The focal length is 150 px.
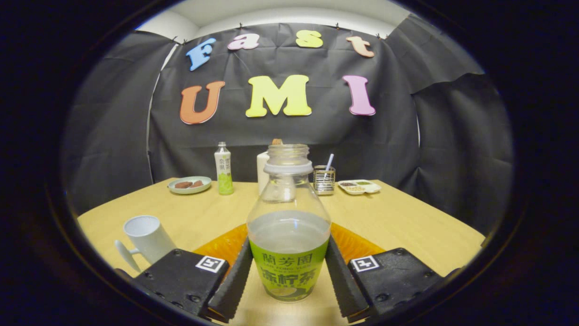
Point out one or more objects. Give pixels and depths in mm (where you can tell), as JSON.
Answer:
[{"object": "white cup", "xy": [148, 238]}, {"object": "wooden table", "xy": [409, 221], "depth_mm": 261}, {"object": "orange coaster", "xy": [226, 245], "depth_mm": 92}, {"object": "clear bottle", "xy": [288, 235]}, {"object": "metal mesh holder", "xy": [324, 180]}, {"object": "small white tray", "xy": [359, 186], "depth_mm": 563}]

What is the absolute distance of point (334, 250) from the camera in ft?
0.296

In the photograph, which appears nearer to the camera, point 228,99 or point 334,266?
point 334,266

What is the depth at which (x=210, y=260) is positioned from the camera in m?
0.063

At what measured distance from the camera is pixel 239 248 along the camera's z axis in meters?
0.092

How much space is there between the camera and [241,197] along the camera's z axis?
0.506 m

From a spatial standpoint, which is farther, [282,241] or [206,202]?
[206,202]

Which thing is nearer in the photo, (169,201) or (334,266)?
(334,266)

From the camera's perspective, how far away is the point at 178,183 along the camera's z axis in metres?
0.558

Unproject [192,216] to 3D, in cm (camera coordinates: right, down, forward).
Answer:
(-26.6, 16.7, 32.9)

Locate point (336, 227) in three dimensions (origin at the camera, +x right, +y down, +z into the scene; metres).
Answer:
(0.044, 0.068, 0.124)

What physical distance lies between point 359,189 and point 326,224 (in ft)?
1.583

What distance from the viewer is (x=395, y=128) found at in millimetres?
731

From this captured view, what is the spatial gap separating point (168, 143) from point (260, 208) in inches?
38.59

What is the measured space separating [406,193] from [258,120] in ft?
3.447

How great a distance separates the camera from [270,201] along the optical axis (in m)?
0.104

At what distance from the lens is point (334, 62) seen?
71.5 centimetres

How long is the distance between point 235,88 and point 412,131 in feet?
3.665
